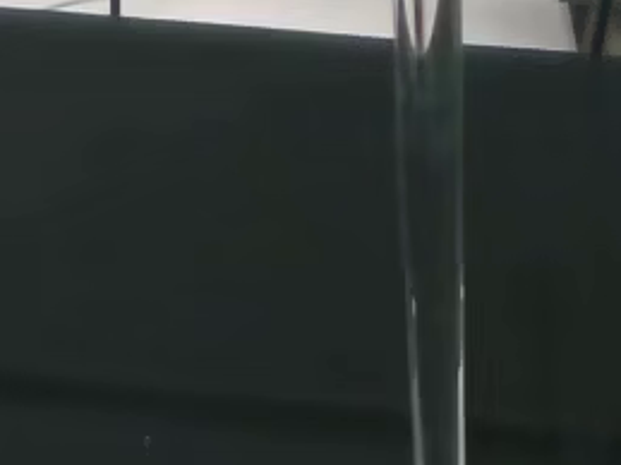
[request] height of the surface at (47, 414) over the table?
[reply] 0.000m
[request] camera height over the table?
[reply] 0.415m
